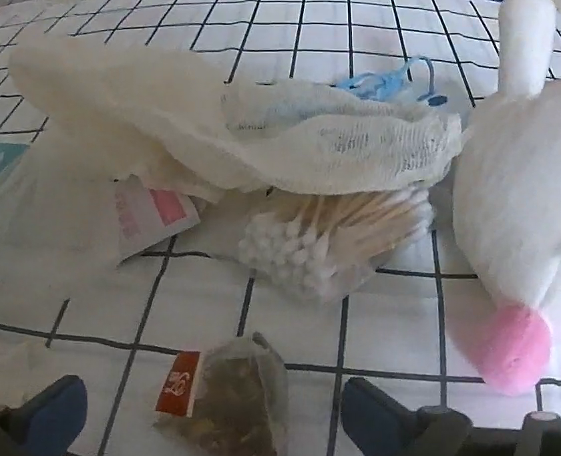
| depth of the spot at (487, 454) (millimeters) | 79 |
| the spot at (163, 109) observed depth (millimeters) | 209 |
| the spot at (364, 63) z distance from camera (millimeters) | 326 |
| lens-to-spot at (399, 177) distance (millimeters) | 184 |
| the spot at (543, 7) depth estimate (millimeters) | 149 |
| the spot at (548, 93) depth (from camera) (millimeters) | 151 |
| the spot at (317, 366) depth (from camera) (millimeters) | 175 |
